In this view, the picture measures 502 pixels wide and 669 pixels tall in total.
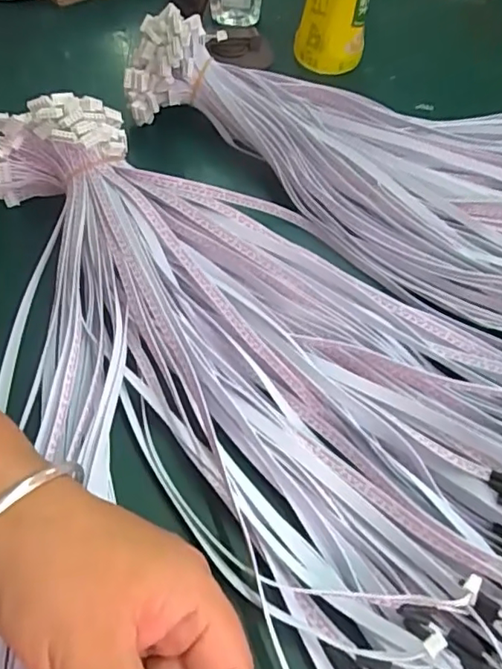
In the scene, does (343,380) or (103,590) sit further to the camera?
(343,380)

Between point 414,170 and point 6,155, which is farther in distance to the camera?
point 414,170

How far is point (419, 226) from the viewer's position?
386 mm

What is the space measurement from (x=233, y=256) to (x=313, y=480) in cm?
13.7

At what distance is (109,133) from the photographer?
36.1 cm

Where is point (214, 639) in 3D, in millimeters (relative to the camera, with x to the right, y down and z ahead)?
(-13, 107, 215)

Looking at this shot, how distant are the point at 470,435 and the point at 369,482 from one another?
5.5cm

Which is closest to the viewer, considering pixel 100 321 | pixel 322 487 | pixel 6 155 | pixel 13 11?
pixel 322 487

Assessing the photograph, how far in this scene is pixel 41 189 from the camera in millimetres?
385

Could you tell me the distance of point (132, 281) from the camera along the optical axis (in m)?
0.32

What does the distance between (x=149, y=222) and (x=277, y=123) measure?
0.456 ft

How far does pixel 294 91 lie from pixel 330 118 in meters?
0.04

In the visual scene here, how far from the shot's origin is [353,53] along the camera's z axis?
1.630 feet

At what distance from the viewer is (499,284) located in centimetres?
36.2

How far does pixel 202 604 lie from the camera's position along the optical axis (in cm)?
21.7

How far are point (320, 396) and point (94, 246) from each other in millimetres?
162

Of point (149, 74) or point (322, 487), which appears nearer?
point (322, 487)

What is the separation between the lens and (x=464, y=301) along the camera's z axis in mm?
364

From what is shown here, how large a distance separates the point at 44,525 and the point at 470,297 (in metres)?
0.28

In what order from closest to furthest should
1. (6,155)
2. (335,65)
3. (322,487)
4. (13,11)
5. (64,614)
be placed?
(64,614), (322,487), (6,155), (335,65), (13,11)

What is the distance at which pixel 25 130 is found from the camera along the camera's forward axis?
355mm

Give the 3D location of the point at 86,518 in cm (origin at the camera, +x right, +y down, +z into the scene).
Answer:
(-6.0, 6.6, 21.8)

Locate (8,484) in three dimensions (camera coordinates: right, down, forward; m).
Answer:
(-0.089, 0.054, 0.217)
